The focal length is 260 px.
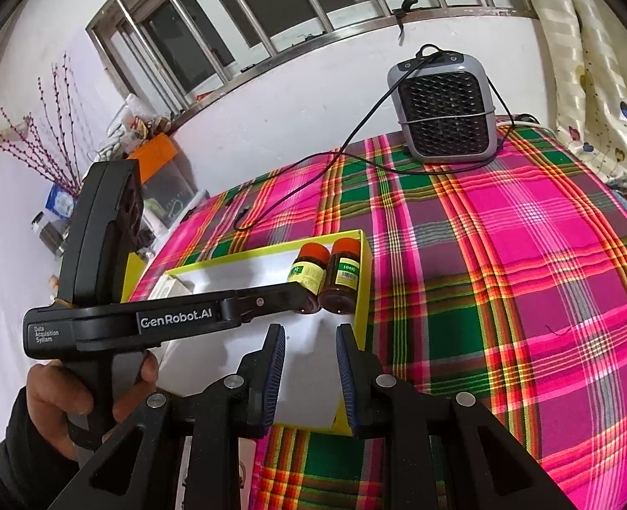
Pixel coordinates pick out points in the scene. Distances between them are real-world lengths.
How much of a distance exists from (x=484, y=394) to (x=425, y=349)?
51 mm

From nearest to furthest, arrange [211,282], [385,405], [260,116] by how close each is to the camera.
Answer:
[385,405], [211,282], [260,116]

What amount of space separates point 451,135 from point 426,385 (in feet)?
0.842

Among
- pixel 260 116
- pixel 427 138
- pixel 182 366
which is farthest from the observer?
pixel 260 116

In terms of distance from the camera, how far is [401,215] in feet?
0.826

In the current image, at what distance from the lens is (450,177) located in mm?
261

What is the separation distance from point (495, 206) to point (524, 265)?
2.99 inches

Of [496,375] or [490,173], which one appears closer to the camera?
[496,375]

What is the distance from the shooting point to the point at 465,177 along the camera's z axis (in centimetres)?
25.0

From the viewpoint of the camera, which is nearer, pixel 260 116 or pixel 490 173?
pixel 490 173

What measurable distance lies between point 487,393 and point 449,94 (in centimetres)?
27.4

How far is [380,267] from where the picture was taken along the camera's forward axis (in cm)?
21.6

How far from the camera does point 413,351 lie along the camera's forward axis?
0.153m

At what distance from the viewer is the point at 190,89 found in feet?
2.014

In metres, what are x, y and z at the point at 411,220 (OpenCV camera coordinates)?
(0.095, -0.033, 0.237)

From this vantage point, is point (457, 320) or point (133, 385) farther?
point (457, 320)

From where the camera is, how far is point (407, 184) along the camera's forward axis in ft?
0.939

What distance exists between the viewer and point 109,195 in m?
0.100

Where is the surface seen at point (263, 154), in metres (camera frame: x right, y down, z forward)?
(-0.131, -0.267, 0.643)

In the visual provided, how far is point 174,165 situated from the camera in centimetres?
63.4

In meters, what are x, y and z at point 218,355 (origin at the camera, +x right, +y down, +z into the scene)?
(-0.089, 0.094, 0.219)

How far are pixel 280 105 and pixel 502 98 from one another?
0.553 meters

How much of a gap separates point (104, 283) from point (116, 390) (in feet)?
0.190
